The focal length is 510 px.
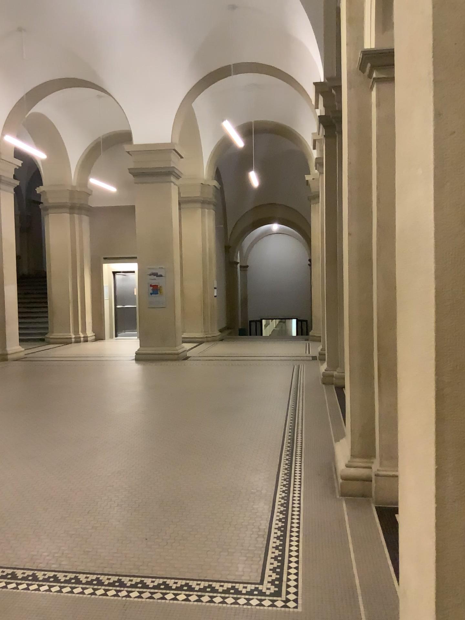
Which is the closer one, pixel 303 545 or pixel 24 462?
pixel 303 545

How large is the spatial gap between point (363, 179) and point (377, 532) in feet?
7.88

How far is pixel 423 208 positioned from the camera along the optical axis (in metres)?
1.35

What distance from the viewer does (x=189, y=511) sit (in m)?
3.58

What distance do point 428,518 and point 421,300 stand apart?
566 mm

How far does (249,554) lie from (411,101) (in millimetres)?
2582

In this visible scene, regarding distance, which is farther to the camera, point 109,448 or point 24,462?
point 109,448

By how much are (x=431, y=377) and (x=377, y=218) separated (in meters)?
2.47

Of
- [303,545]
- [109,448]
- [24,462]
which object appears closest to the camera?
[303,545]

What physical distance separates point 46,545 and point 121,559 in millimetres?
531

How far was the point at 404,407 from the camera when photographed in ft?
4.75

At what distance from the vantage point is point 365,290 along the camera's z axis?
376 cm

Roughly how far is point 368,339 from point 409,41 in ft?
8.23

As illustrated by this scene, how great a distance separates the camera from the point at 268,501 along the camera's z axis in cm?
371

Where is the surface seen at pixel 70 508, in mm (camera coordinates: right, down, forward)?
(-1145, 1458, 3648)

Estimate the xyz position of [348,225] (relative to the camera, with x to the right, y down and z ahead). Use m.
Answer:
(0.89, -0.59, 3.91)

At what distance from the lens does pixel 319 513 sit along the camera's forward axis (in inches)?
138

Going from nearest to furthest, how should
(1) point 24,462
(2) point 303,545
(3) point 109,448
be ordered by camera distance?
1. (2) point 303,545
2. (1) point 24,462
3. (3) point 109,448

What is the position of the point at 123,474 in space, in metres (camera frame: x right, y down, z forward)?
(-0.90, 1.42, 4.27)

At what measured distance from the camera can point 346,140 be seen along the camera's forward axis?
3912 mm

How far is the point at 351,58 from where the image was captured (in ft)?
12.7

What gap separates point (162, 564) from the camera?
291 cm
